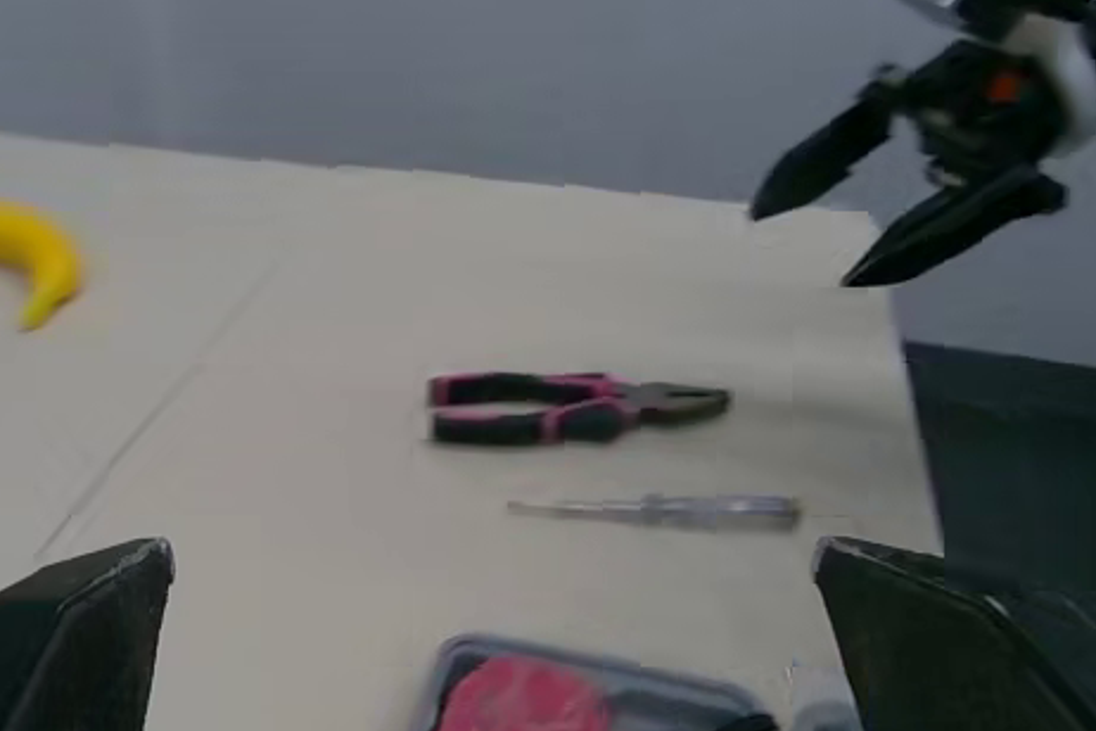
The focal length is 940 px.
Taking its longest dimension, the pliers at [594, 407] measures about 0.150 m.
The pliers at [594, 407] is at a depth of 0.472 m.
